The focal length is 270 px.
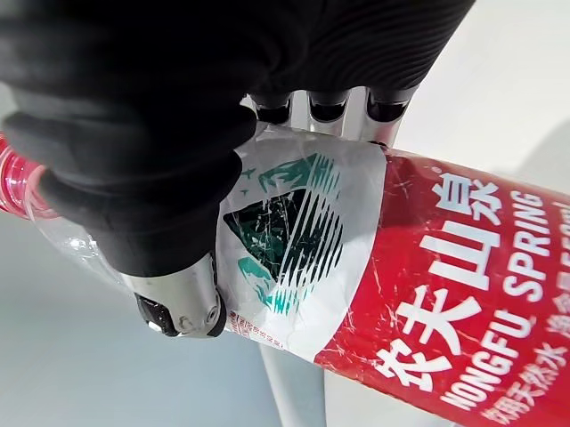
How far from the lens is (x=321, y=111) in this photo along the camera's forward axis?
0.444ft

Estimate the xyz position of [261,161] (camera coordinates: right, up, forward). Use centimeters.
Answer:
(-0.6, 2.2, 9.3)

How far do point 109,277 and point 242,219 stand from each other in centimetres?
6.2

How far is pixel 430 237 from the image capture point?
0.076 m

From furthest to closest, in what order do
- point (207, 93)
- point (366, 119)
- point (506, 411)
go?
point (366, 119) → point (506, 411) → point (207, 93)

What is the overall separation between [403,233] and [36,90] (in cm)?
8.5

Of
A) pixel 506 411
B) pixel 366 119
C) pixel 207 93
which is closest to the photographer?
pixel 207 93

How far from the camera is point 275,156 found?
93 mm

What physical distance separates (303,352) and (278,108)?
11.3 centimetres

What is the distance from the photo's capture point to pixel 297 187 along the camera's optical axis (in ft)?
0.288

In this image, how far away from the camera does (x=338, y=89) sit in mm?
81

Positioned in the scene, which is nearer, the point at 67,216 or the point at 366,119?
the point at 67,216

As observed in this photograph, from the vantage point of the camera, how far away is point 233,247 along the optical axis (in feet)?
0.289

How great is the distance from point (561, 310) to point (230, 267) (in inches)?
3.54

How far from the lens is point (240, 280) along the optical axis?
8.9 centimetres

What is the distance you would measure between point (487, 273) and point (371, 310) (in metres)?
0.031

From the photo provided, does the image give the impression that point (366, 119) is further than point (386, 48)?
Yes

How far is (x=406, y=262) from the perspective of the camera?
2.98 inches

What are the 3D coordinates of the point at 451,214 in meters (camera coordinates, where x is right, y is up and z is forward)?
(0.050, 0.003, 0.077)

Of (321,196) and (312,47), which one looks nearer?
(312,47)

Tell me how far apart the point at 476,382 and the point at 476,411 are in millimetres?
11

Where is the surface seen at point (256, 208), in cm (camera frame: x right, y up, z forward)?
(-0.7, 0.5, 8.8)

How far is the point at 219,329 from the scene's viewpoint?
9.0 cm
